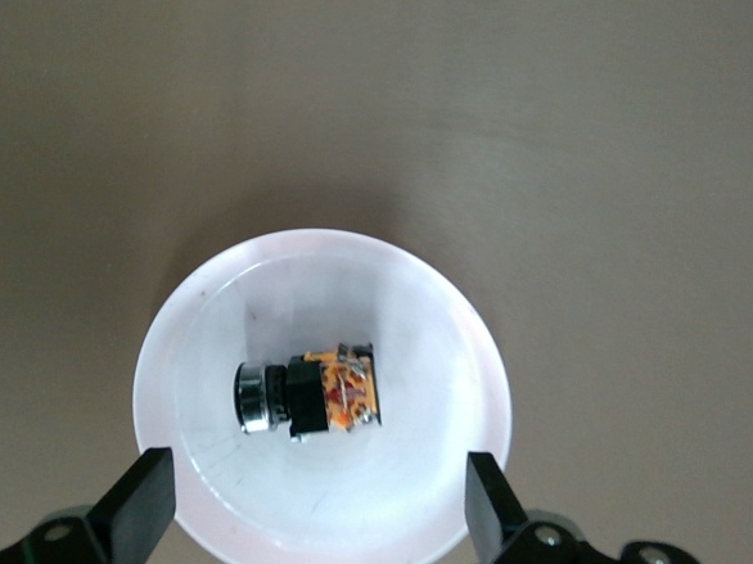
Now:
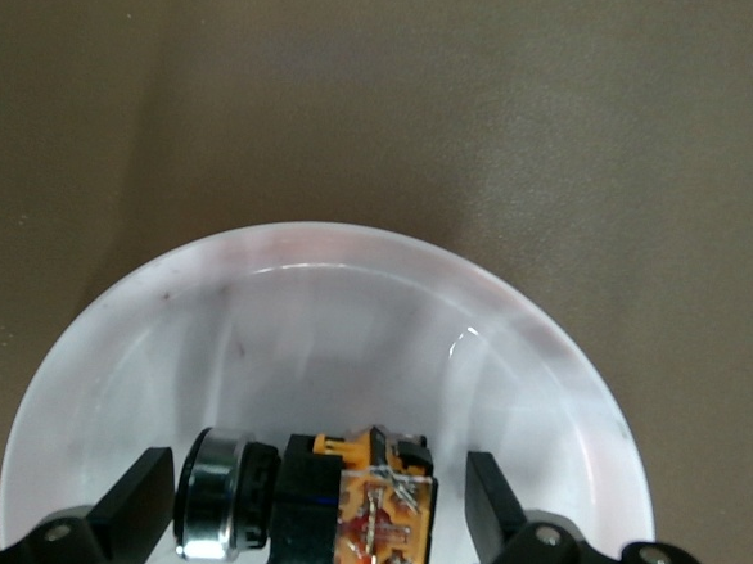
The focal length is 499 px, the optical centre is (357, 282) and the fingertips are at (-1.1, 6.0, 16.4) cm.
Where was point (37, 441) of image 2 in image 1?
[148, 397]
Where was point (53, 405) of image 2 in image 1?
[152, 370]
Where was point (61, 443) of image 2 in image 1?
[160, 395]
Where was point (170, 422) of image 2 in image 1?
[220, 366]
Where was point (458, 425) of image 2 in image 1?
[388, 331]
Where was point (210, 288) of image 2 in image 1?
[228, 283]
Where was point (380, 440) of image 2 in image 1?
[344, 349]
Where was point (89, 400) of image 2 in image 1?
[171, 364]
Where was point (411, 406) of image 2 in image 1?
[359, 326]
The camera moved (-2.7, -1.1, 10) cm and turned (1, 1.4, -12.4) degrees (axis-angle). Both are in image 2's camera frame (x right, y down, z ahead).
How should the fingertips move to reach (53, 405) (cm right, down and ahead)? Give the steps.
Match in image 1: (152, 370)
Lens distortion: small
Without the rotation = (152, 370) rotated by (-1, -1.4, 12.4) degrees = (122, 332)
Disparity in y = 332 − 405 = -73 px
Pixels from centre = 332 − 282 = 50 px
Depth = (focal length × move down − pixels from centre × move ahead) / disparity = (499 × (-1.1) − 50 × 10) / (-73) = (-548.9 − 500) / (-73) = -1048.9 / (-73) = 14.4 cm
Right of the camera = (x − centre x) × depth / focal length = (53 − 357) × 14.4 / 499 = -8.8 cm
Down from the camera = (y − centre y) × depth / focal length = (405 − 282) × 14.4 / 499 = 3.5 cm
From the fingertips = (right, down, depth) − fingertips = (-8.8, 3.5, 14.4) − (-1.1, 6.0, 16.4) = (-7.7, -2.5, -2.0) cm
Between the fingers? no
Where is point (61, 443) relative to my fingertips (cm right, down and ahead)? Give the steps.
Match in image 1: (160, 395)
Lens distortion: small
Without the rotation = (160, 395) rotated by (-1, -1.4, 12.4) degrees = (124, 358)
Disparity in y = 358 − 443 = -85 px
Pixels from centre = 358 − 282 = 76 px
Depth = (focal length × move down − pixels from centre × move ahead) / disparity = (499 × (-1.1) − 76 × 10) / (-85) = (-548.9 − 760) / (-85) = -1308.9 / (-85) = 15.4 cm
Right of the camera ≈ -9.3 cm
Down from the camera ≈ 5.1 cm
From the fingertips = (right, down, depth) − fingertips = (-9.3, 5.1, 15.4) − (-1.1, 6.0, 16.4) = (-8.2, -0.9, -1.0) cm
Between the fingers? no
